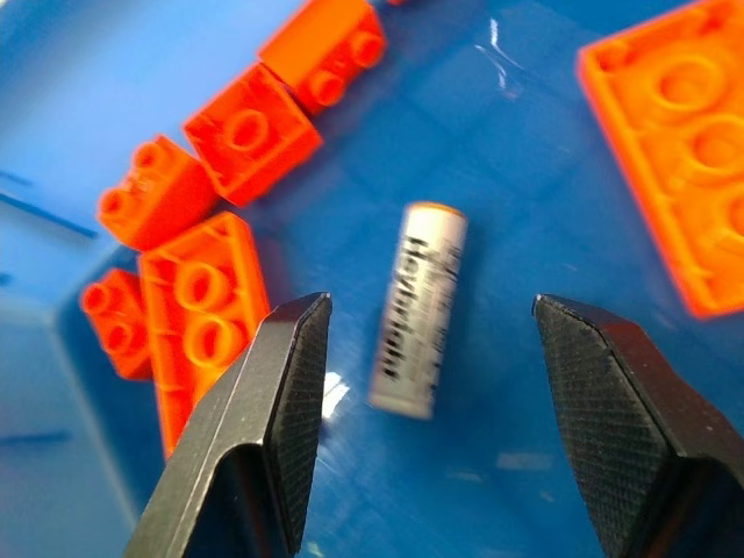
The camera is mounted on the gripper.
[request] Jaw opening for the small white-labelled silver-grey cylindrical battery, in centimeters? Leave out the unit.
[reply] 1.6
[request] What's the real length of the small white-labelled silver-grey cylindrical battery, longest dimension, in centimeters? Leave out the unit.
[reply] 5.2
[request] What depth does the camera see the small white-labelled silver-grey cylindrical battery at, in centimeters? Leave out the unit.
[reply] 11.0
